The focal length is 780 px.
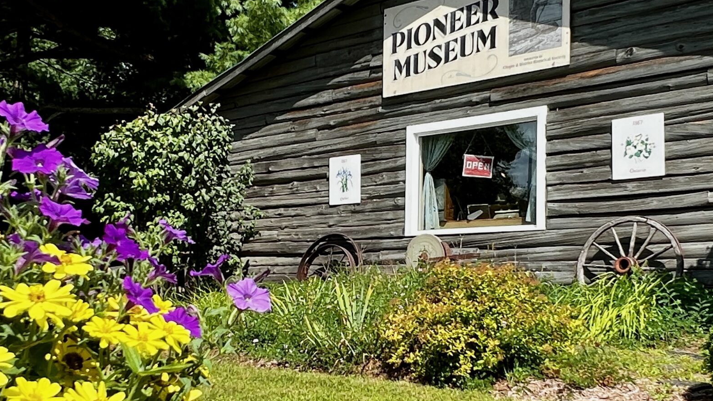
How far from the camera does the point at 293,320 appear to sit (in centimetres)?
716

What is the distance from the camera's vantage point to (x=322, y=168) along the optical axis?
36.9ft

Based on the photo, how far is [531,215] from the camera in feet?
30.6

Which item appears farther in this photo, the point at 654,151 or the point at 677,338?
the point at 654,151

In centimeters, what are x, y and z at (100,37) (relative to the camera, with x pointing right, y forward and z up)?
(-620, 1847, 393)

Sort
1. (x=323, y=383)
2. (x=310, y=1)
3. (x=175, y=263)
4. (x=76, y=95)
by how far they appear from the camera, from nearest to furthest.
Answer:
(x=323, y=383) → (x=175, y=263) → (x=310, y=1) → (x=76, y=95)

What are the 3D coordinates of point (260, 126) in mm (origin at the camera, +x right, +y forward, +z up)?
(-1502, 12099, 1155)

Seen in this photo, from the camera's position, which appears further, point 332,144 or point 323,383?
point 332,144

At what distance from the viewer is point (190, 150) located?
1089cm

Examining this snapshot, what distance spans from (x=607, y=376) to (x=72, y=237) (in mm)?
4484

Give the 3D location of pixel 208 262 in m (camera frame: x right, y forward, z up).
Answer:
(-2.14, 11.15, -0.89)

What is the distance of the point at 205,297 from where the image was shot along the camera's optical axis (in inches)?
340

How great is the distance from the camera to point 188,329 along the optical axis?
1.66 metres

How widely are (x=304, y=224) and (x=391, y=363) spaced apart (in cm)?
553

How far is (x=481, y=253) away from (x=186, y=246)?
4.24 m

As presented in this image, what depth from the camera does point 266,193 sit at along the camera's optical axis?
11898mm

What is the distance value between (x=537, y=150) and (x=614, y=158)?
93 centimetres

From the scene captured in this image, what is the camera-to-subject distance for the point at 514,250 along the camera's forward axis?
30.5ft

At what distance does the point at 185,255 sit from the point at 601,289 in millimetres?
5929

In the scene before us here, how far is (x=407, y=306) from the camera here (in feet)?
20.4

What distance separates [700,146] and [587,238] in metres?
1.53

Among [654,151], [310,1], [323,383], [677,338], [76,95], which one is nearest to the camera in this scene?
[323,383]
